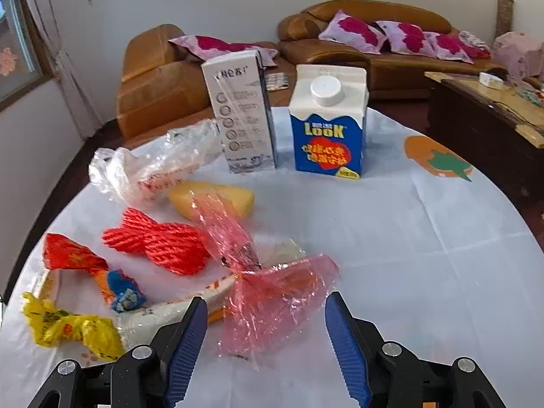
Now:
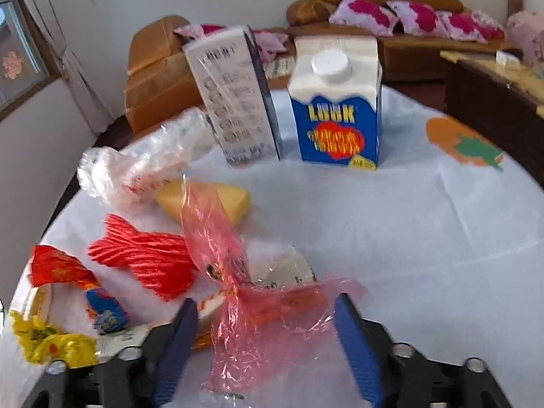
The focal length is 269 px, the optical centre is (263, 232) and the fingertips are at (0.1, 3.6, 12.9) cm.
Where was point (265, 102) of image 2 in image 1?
[268, 117]
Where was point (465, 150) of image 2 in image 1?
[438, 164]
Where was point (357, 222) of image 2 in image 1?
[344, 221]
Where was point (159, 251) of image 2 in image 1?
[176, 237]
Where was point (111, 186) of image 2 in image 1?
[127, 183]
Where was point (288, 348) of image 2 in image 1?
[289, 318]
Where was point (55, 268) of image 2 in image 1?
[71, 253]
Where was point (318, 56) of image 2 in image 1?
[315, 80]
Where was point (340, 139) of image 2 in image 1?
[330, 152]
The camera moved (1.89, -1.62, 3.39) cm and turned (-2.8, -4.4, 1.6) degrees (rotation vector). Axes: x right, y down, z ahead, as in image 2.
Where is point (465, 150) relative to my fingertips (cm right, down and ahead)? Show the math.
Match in image 1: (438, 164)
Lens distortion: too large to triangulate
Estimated depth ≈ 19.5 cm
Right of the camera ≈ 19.5 cm
Down from the camera ≈ -7.9 cm
From the fingertips = (right, down, depth) - fingertips = (19.5, -7.9, 19.5) - (0.1, 3.6, 12.9) = (19.4, -11.5, 6.6) cm
Would the fingertips close on that exact spot? no
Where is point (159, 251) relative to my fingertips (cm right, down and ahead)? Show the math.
Match in image 1: (176, 237)
Lens distortion: small
With the camera's turn undone = (176, 237) rotated by (2.8, 4.4, -1.6) degrees = (198, 226)
Parallax in x = 198 - 159 = 39 px
Pixels from centre = 198 - 263 = -65 px
Depth = (focal length · move right - pixels from centre · move ahead) / parallax = (269 · 1.89 - (-65) · 3.39) / 39 = (508.41 - (-220.35)) / 39 = 728.76 / 39 = 18.7 cm
Right of the camera ≈ -7.6 cm
Down from the camera ≈ 1.4 cm
From the fingertips = (right, down, depth) - fingertips = (-7.6, 1.4, 18.7) - (0.1, 3.6, 12.9) = (-7.7, -2.2, 5.8) cm
Would the fingertips close on that exact spot? no
